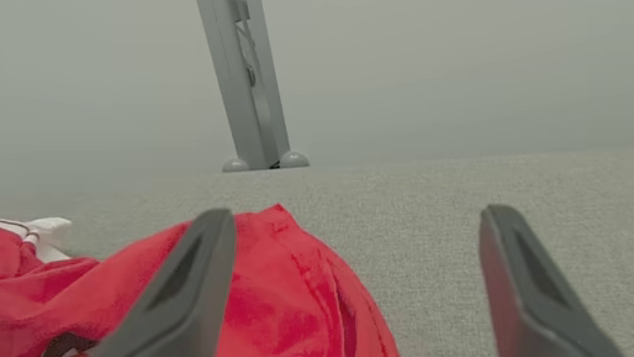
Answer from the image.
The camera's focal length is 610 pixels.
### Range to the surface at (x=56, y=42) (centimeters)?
78.3 centimeters

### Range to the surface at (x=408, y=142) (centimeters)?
78.7 centimeters

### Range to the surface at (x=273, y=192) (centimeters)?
47.2 centimeters

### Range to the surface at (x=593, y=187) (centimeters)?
41.0 centimeters

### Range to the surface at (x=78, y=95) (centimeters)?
81.8 centimeters

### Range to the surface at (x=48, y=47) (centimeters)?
78.8 centimeters

